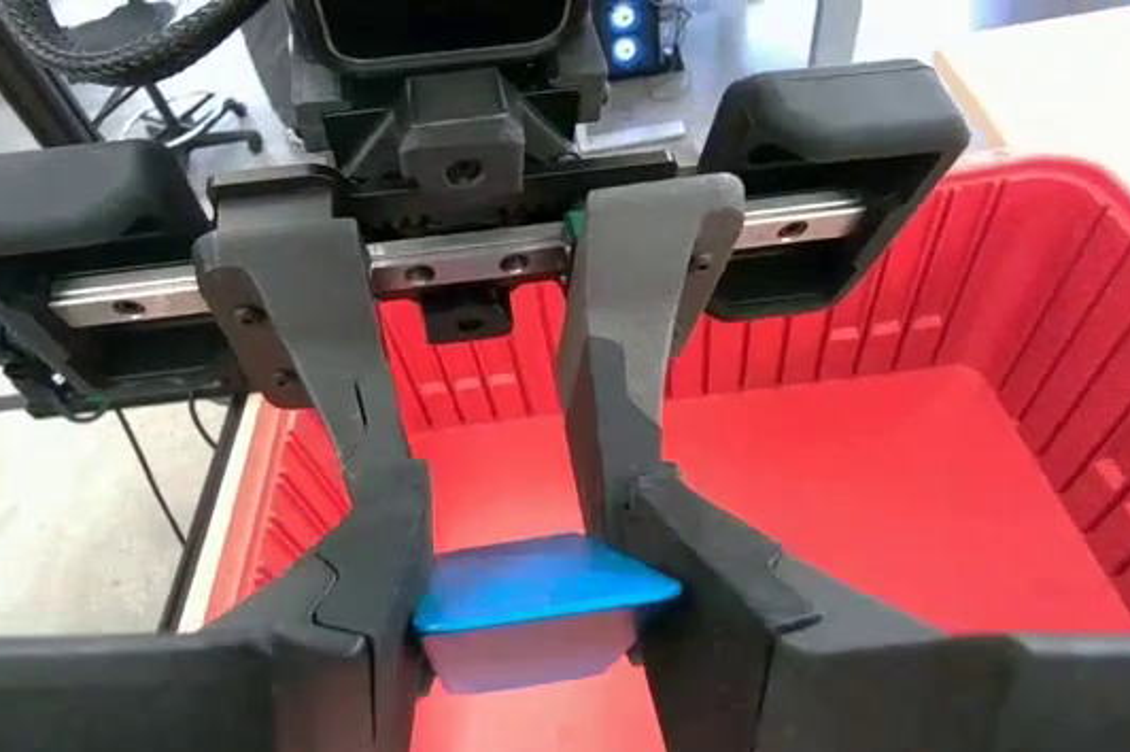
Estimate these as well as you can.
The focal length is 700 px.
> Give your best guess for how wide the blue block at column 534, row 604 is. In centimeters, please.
1.9cm
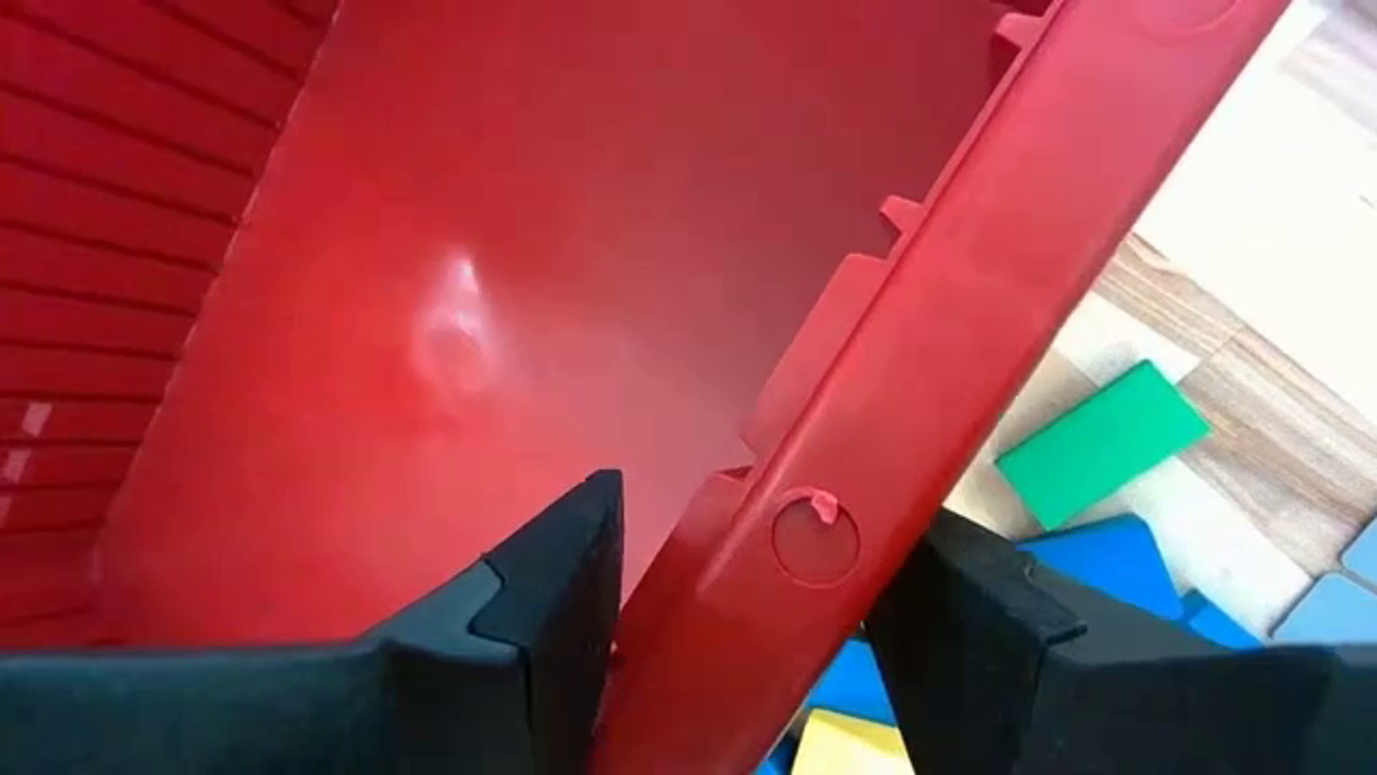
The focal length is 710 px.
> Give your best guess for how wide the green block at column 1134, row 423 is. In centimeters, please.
2.9cm
